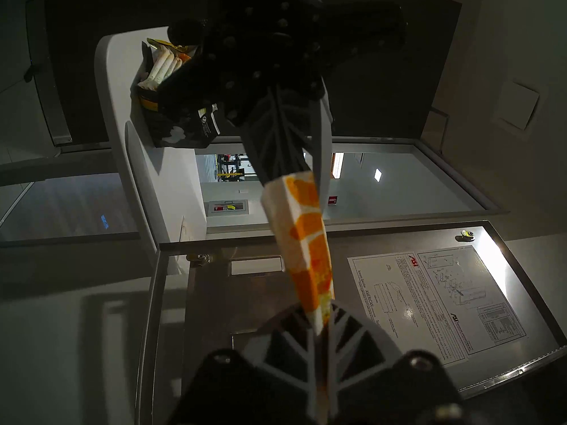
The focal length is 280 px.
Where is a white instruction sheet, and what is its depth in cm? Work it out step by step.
Location: (438, 303)
Opposite edges: (418, 253), (460, 360)
Apparent size = sqrt((460 - 418)^2 + (360 - 253)^2) = 115 px
Physical size: about 19.6 cm
Distance = focal length * physical size / apparent size = 280 * 19.6 / 115 = 47.7 cm
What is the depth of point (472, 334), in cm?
41.6
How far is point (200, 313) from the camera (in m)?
0.381
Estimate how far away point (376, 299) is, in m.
0.438
